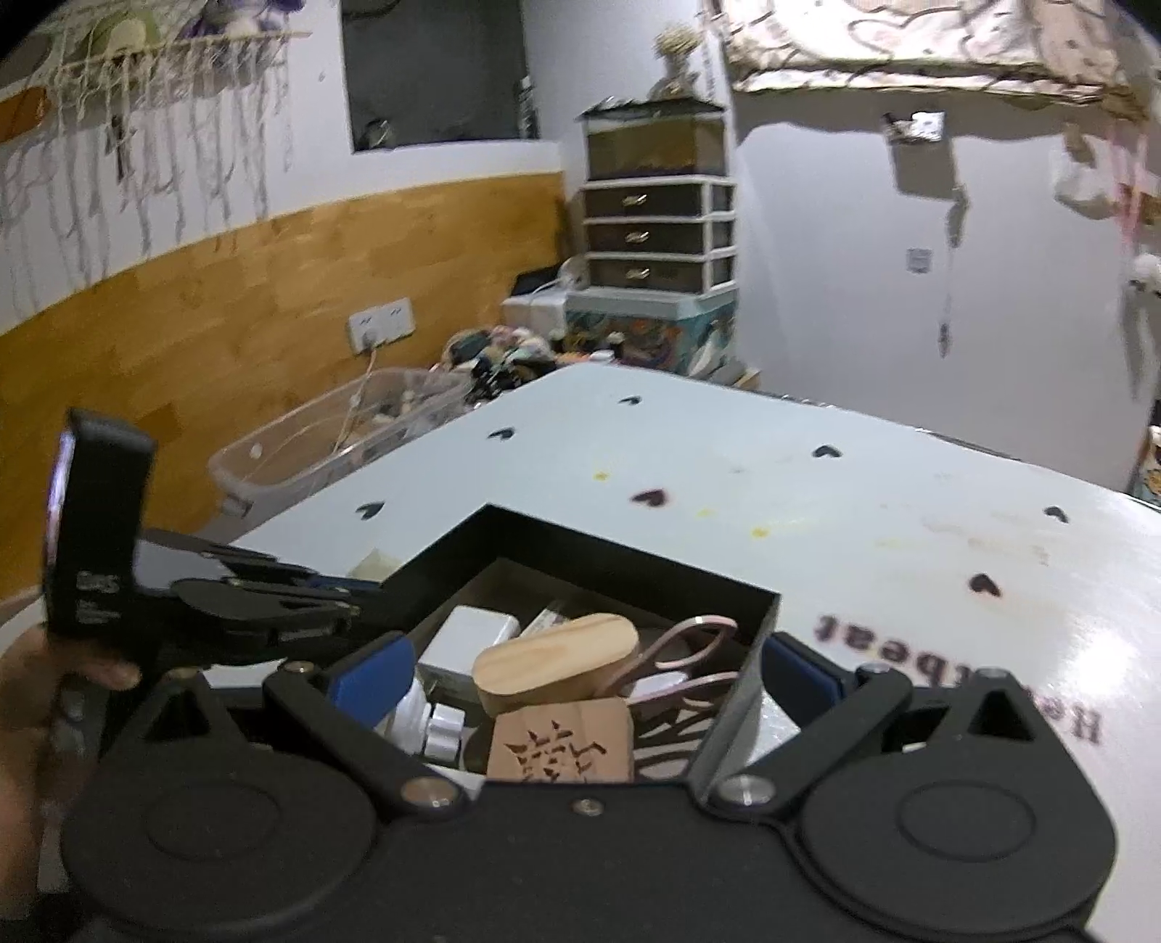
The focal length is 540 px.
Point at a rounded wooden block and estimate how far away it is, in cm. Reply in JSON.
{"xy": [555, 652], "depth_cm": 26.5}
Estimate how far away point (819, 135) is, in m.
0.952
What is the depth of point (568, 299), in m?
1.278
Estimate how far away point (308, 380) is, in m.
1.037
